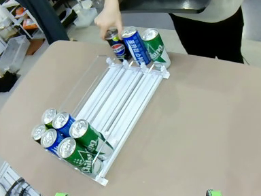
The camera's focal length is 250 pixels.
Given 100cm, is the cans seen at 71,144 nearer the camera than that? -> yes
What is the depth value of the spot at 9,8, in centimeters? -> 359.6cm
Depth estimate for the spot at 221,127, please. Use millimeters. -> 575mm
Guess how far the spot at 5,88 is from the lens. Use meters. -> 2.942m
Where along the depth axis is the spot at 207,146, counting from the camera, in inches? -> 22.1in
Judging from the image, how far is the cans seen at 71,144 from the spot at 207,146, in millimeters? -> 319mm
